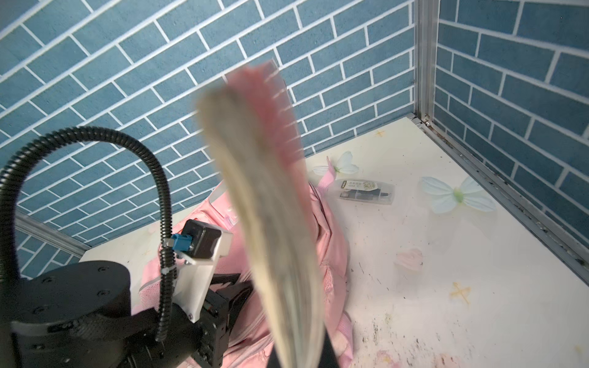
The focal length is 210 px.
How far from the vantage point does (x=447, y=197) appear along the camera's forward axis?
14.09 inches

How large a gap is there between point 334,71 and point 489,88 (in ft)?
0.95

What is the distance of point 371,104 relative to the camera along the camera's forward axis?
1.780 ft

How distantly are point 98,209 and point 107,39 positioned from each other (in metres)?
0.50

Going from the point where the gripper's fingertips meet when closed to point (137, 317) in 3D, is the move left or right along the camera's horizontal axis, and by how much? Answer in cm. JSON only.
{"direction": "left", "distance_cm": 12.8}

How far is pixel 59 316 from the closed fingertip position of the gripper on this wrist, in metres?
0.14

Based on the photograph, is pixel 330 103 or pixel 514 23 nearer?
pixel 514 23

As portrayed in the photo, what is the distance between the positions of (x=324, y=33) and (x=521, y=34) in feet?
1.02

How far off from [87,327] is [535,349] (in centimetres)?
39.8

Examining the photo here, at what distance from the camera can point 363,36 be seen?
0.45m

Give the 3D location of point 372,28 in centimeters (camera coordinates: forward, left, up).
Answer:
(43.7, -15.3, 32.4)

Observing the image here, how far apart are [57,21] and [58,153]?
0.31 m

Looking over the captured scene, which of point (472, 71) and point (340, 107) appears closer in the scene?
point (472, 71)

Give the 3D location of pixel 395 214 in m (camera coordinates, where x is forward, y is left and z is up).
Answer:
(0.375, -0.174, -0.037)

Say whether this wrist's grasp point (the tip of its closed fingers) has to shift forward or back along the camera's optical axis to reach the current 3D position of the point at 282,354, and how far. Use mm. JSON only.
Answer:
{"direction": "back", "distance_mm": 29}

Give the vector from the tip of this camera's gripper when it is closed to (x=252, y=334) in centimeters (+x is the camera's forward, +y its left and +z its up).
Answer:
(19.2, 6.5, -13.2)

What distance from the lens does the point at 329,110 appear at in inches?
21.31

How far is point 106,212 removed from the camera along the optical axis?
0.68m

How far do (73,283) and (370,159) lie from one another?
0.49 m

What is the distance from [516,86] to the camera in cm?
30.4

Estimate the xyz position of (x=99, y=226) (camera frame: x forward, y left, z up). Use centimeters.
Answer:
(71.3, 68.9, -11.0)

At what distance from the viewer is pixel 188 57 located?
0.43 m

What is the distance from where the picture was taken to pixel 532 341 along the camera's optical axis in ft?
0.72

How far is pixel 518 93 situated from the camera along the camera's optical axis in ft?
1.00

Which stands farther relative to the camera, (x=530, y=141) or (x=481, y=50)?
(x=481, y=50)

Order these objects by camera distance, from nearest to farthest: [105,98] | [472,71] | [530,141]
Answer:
[530,141] < [472,71] < [105,98]

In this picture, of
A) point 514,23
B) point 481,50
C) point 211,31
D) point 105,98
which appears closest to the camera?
point 514,23
